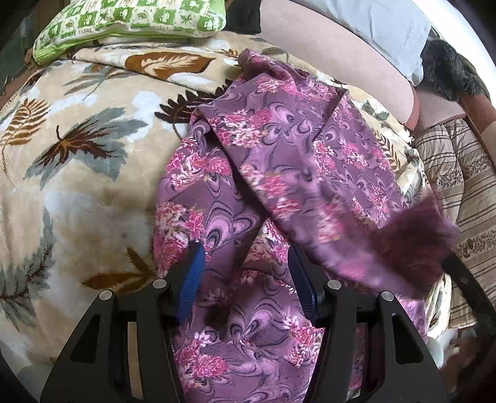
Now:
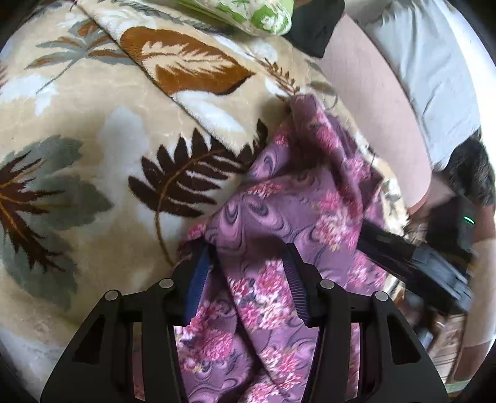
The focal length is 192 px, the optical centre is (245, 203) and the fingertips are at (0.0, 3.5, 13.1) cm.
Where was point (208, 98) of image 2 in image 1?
[188, 74]
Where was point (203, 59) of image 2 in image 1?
[179, 60]
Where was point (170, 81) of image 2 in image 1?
[163, 73]
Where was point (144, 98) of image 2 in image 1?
[152, 85]
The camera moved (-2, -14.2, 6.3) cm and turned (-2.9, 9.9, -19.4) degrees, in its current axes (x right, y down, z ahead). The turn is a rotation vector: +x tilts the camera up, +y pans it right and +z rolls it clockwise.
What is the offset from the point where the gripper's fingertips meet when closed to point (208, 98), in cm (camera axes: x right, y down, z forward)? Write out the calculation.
Same point in image 1: (188, 74)
Lens distortion: too large to triangulate
Depth ≈ 15.4 cm
Right of the camera ≈ -3.4 cm
Down from the camera ≈ -9.6 cm
From the fingertips = (right, down, depth) - fingertips = (-3.4, -9.6, 15.4) - (0.0, 3.5, 13.1) = (-3.4, -13.1, 2.3) cm
Between the fingers? no
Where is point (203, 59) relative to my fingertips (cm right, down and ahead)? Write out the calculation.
Same point in image 1: (179, 60)
Lens distortion: too large to triangulate
Depth ≈ 16.3 cm
Right of the camera ≈ -4.6 cm
Down from the camera ≈ -15.8 cm
From the fingertips = (right, down, depth) - fingertips = (-4.6, -15.8, 16.3) - (0.0, 3.5, 13.1) = (-4.6, -19.3, 3.2) cm
Between the fingers? no
